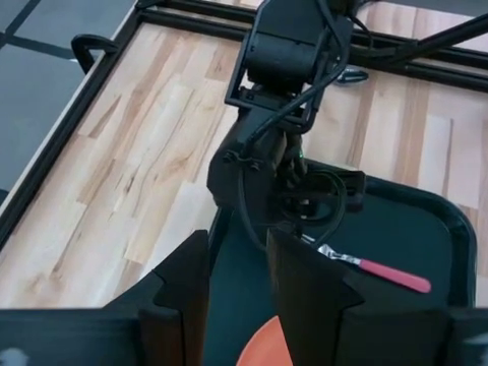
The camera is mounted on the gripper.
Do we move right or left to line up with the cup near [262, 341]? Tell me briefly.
Measured against the claw, the cup near [262, 341] lies right.
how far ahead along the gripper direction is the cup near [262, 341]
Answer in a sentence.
Depth-wise, along the approach, the cup near [262, 341] lies in front of the fingers by 0.221 metres.
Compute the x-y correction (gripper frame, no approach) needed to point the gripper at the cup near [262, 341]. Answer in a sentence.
The gripper should go 0.059 metres to the right and 0.264 metres down.
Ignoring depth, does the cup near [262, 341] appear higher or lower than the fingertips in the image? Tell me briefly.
In the image, the cup near [262, 341] appears lower than the fingertips.
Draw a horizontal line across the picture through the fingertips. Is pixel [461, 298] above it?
No.
